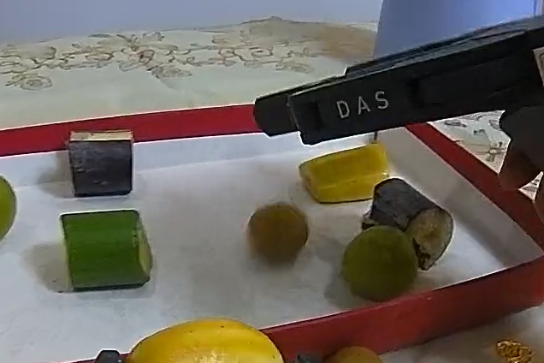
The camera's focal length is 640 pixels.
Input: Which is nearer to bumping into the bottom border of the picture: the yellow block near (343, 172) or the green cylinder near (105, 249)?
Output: The green cylinder.
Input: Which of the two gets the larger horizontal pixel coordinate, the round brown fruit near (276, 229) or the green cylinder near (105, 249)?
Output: The round brown fruit.
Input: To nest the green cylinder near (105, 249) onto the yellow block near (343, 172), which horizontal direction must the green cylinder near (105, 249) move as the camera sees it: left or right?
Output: Right.
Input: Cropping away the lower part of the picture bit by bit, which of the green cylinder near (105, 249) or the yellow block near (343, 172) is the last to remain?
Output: The yellow block.
